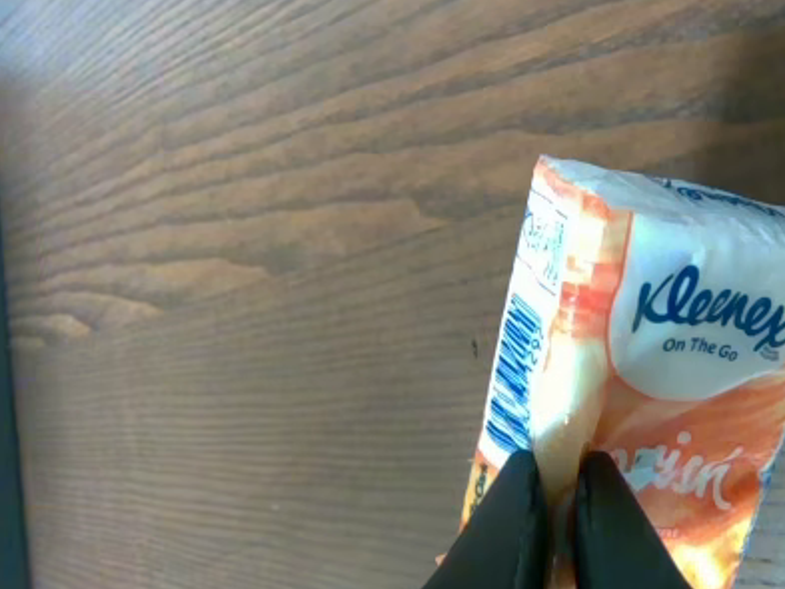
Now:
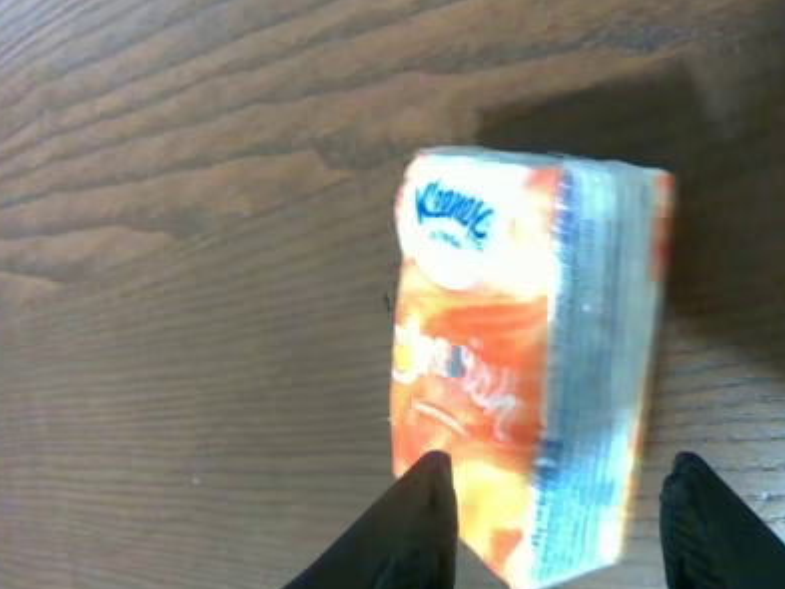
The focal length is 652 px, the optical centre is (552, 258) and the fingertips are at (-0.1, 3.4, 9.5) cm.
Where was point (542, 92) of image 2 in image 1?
[637, 155]
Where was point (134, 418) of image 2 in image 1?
[220, 441]
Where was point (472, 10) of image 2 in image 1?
[571, 76]
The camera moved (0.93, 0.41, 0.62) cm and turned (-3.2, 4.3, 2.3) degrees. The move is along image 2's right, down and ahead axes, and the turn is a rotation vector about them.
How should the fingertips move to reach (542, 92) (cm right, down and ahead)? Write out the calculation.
In image 1: (637, 155)
Lens distortion: small
Corrected for the turn = (637, 155) rotated by (3.2, -4.3, -2.3) degrees = (583, 116)
Parallax in x = 583 - 542 = 41 px
Pixels from centre = 583 - 552 = 31 px
Depth = (focal length · move right - pixels from centre · move ahead) / parallax = (652 · 0.93 - 31 · 0.62) / 41 = (606.36 - 19.22) / 41 = 587.14 / 41 = 14.3 cm
Right of the camera = (x - centre x) · depth / focal length = (542 - 552) · 14.3 / 652 = -0.2 cm
Down from the camera = (y - centre y) · depth / focal length = (92 - 258) · 14.3 / 652 = -3.6 cm
From the fingertips = (right, down, depth) - fingertips = (-0.2, -3.6, 14.3) - (-0.1, 3.4, 9.5) = (-0.1, -7.0, 4.8) cm
Would the fingertips close on that exact spot? no
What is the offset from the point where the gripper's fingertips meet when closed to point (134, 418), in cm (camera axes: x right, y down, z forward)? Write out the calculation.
In image 1: (220, 441)
Lens distortion: small
Corrected for the turn = (220, 441) rotated by (3.2, -4.3, -2.3) degrees = (169, 423)
Parallax in x = 169 - 134 = 35 px
Pixels from centre = 169 - 552 = -383 px
Depth = (focal length · move right - pixels from centre · move ahead) / parallax = (652 · 0.93 - (-383) · 0.62) / 35 = (606.36 - (-237.46)) / 35 = 843.82 / 35 = 24.1 cm
Right of the camera ≈ -15.7 cm
Down from the camera ≈ 6.0 cm
From the fingertips = (right, down, depth) - fingertips = (-15.7, 6.0, 24.1) - (-0.1, 3.4, 9.5) = (-15.6, 2.6, 14.6) cm
Would the fingertips close on that exact spot? no
